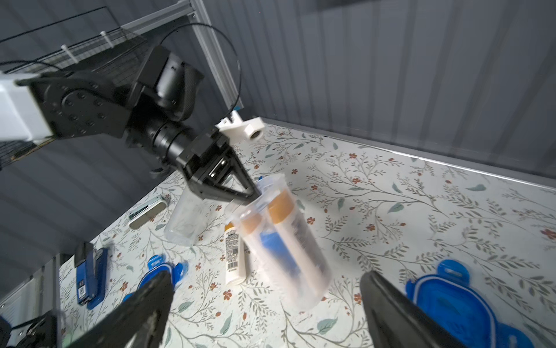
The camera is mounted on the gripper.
Is the blue lid at [441, 293] farther from the camera than the tan cap at [281, 207], or is it the other way around?
The blue lid.
Looking at the tan cap at [281, 207], how wide is it? No need to be exact.
About 3 cm.
